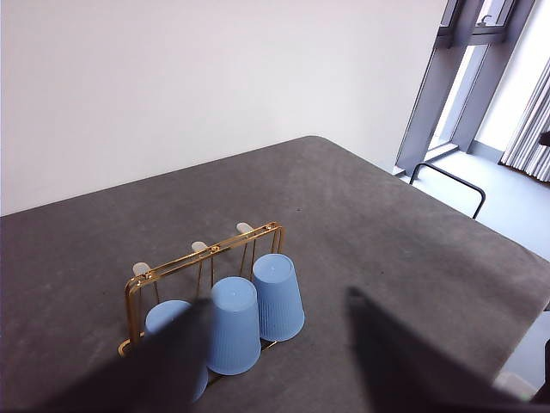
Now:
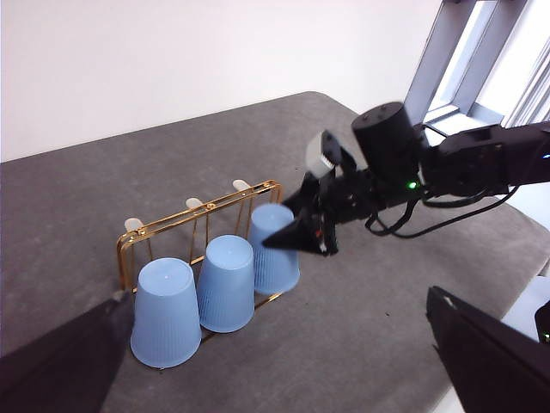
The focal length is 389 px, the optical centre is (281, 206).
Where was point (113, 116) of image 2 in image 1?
[123, 165]
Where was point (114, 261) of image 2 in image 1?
[122, 306]
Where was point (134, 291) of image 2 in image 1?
[141, 334]
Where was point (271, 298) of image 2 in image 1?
[276, 340]
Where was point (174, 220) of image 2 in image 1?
[180, 263]
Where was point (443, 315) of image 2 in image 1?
on the gripper
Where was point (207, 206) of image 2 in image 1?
[212, 249]
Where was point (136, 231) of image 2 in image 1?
[143, 275]
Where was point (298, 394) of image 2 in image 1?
out of view
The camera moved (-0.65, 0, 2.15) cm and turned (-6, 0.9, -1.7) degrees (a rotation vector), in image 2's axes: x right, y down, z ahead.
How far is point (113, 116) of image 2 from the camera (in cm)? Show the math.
Same point in image 1: (123, 165)
Lens distortion: small
Corrected for the turn = (123, 165) rotated by (6, -0.9, 1.7) degrees = (115, 118)
Disparity in x = 115 − 113 = 2 px, too small to triangulate
Estimated depth ≈ 84.4 cm
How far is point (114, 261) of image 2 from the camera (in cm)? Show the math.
Same point in image 1: (122, 306)
Lens distortion: small
Corrected for the turn = (122, 306) rotated by (6, -0.9, 1.7) degrees = (116, 259)
Disparity in x = 116 − 114 = 2 px, too small to triangulate
Estimated depth ≈ 60.9 cm
